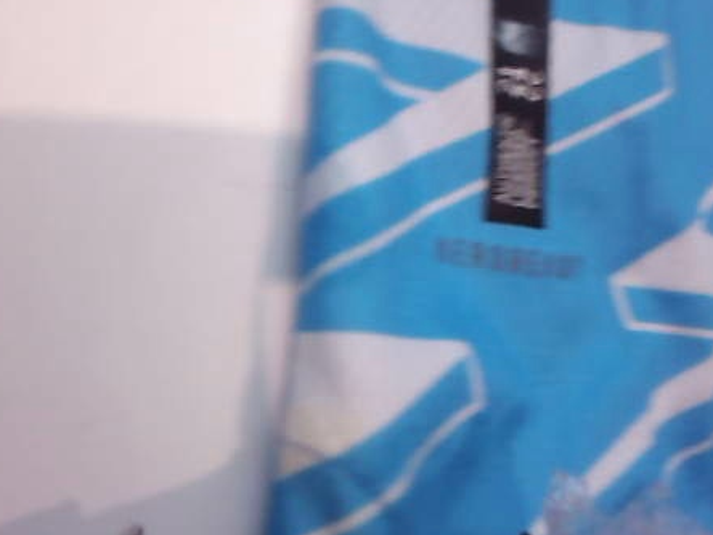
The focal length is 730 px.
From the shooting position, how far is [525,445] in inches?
5.44

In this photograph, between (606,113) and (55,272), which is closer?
(55,272)

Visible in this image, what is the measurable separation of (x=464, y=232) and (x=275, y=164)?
0.121 ft

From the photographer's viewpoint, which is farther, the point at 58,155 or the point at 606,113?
the point at 606,113

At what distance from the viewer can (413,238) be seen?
0.423 ft

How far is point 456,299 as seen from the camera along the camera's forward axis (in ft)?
0.436

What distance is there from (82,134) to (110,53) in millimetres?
13

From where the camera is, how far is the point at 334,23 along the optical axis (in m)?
0.126

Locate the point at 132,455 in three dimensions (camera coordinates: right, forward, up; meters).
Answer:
(-0.034, 0.112, -0.028)

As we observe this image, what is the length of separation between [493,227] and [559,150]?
0.075ft

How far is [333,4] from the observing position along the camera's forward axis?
12.6 cm

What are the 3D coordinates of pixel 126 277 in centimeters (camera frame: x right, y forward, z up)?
(-3.5, 11.3, -0.1)

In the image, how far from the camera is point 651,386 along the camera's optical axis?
152 mm

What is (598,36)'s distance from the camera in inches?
5.89

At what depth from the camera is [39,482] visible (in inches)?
4.22

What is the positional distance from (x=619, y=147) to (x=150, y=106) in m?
0.094

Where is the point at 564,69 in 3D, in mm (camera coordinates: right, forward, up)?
(42, 145, 40)

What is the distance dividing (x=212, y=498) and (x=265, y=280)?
0.036m

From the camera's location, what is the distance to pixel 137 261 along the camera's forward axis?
0.114m
